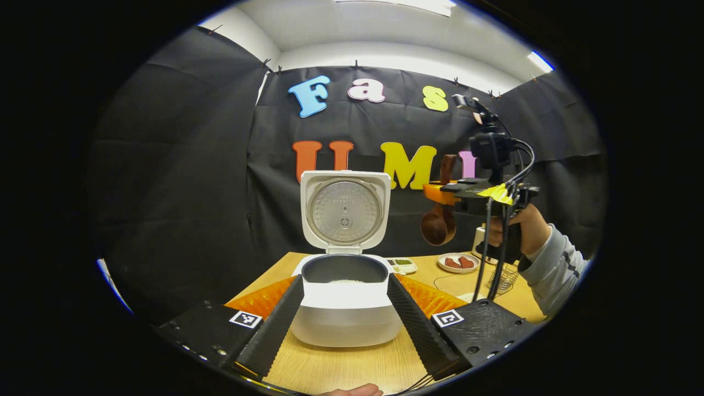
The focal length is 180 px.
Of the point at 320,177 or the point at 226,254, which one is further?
the point at 226,254

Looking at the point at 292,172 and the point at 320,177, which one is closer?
the point at 320,177

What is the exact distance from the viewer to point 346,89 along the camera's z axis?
2.660 ft

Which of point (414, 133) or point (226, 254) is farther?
point (414, 133)

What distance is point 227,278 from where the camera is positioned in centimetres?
63.4

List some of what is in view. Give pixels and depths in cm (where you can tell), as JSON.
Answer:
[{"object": "spoon", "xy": [438, 223]}, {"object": "wire-mesh chopstick holder", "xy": [503, 278]}, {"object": "white rounded plastic rice cooker", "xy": [345, 308]}, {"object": "pale wooden table", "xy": [341, 368]}, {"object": "dark round inner pot", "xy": [345, 269], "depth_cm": 44.6}]

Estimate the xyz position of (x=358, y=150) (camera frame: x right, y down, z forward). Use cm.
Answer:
(4.2, -29.2, 85.1)

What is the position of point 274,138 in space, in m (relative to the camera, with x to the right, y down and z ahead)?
(-0.404, -0.379, 0.813)

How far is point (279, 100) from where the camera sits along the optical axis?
0.80 metres

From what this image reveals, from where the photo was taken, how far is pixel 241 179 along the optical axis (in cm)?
76.9

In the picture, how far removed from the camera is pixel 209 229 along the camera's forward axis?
0.58 metres

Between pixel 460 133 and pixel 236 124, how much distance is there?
1.23 m

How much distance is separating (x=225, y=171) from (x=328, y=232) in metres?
0.62

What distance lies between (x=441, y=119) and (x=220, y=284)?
1.56 metres

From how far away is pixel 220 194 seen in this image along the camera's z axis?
25.27 inches

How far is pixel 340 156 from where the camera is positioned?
0.85m

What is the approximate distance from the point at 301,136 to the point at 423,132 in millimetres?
661

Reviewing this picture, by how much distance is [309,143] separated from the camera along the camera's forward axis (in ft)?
2.74
